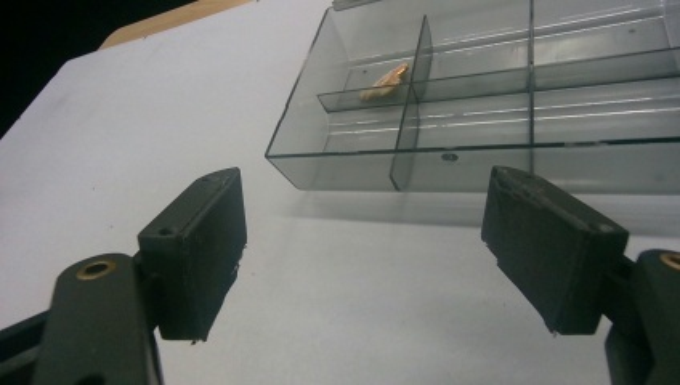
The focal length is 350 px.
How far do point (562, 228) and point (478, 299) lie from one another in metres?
0.084

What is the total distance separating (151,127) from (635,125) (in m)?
0.367

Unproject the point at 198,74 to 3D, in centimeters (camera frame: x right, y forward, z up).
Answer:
(-14.5, 35.6, 12.0)

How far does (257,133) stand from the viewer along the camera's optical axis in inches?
10.43

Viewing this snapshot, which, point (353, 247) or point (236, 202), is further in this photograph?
point (353, 247)

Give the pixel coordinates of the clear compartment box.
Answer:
[352, 164]

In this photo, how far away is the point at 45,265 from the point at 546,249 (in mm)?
362

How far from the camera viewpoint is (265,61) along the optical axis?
0.315 metres

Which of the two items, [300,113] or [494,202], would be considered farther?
[300,113]

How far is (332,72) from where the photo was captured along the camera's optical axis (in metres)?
0.235

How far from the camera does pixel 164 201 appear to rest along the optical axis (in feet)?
0.879

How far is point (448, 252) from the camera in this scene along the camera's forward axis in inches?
6.37

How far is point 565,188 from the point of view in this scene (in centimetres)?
14.9

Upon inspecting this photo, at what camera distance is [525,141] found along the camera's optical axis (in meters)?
0.173

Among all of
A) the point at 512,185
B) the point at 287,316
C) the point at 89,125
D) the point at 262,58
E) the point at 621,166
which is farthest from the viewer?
the point at 89,125

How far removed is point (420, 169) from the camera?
0.154 m

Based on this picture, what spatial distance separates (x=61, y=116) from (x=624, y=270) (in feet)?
1.887

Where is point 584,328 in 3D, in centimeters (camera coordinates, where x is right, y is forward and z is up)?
(5.2, 7.3, -2.9)
